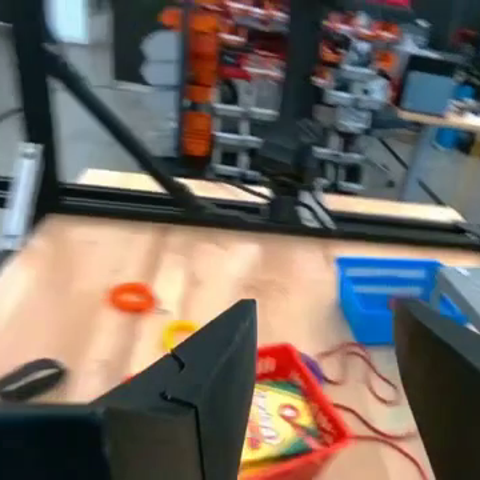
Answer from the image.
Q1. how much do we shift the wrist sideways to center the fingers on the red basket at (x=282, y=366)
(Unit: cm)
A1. Left 1.1 cm

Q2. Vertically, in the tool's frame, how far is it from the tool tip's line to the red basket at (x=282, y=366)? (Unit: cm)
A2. Down 19.0 cm

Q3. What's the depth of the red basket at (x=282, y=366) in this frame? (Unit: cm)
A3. 39.5 cm

